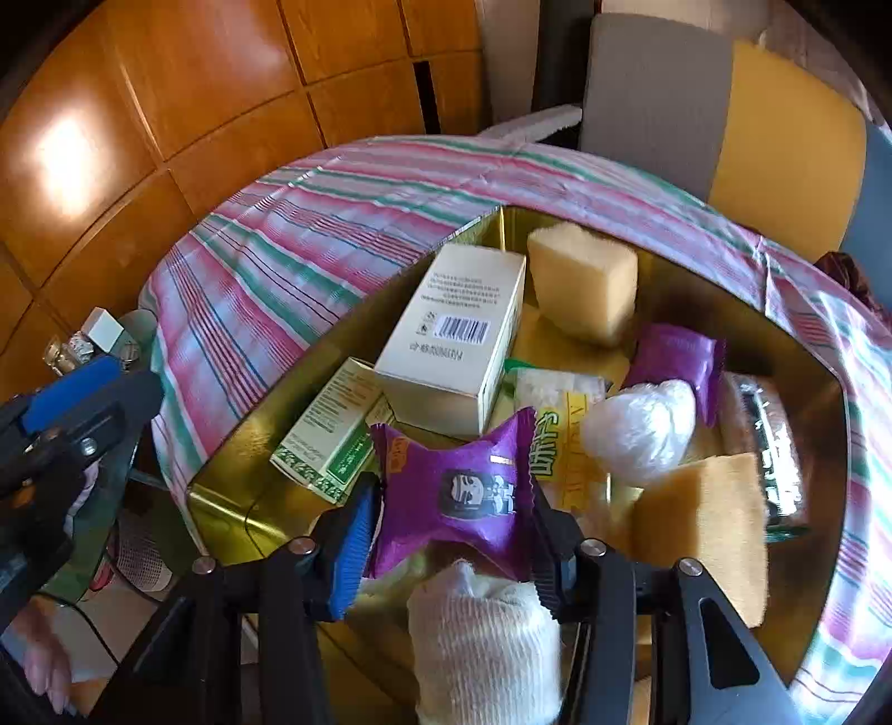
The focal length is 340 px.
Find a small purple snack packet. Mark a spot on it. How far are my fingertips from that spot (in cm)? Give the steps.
Where the fingertips would meet: at (446, 485), depth ≈ 12.9 cm
Small purple snack packet: at (469, 494), depth ≈ 9.2 cm
Ahead = object depth - fingertip depth = 9.2 - 12.9 = -3.7 cm
Right of the fingertips ≈ 0.6 cm
Down from the fingertips ≈ -0.8 cm
Distance = √(ahead² + right² + down²) = √((-3.7)² + 0.6² + (-0.8)²) = 3.8 cm
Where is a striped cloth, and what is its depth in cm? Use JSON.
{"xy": [308, 240], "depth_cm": 33.6}
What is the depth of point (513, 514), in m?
0.09
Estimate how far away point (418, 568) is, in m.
0.15
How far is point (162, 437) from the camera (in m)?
0.22
